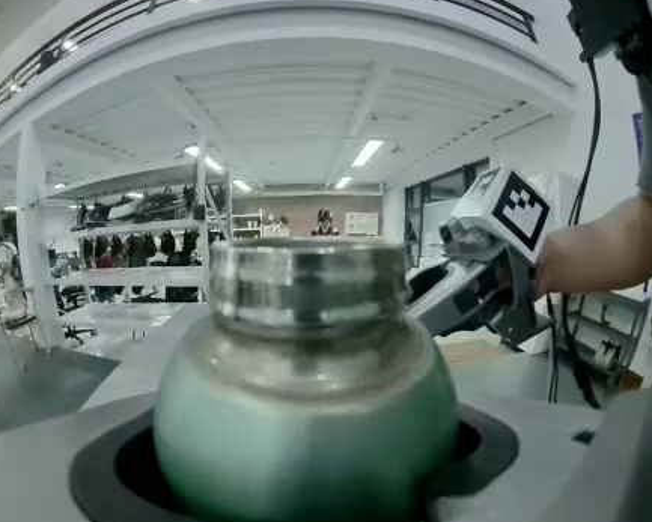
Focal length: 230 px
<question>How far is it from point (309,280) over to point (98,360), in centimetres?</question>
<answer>262.4 cm</answer>
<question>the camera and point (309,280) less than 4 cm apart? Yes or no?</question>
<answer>no</answer>
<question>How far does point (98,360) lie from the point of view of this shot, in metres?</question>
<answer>1.389 m</answer>
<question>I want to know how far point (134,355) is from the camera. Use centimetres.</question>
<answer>48.6 cm</answer>
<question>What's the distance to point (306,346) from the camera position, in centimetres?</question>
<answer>6.4 cm</answer>
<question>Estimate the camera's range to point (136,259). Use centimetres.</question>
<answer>196.3 cm</answer>
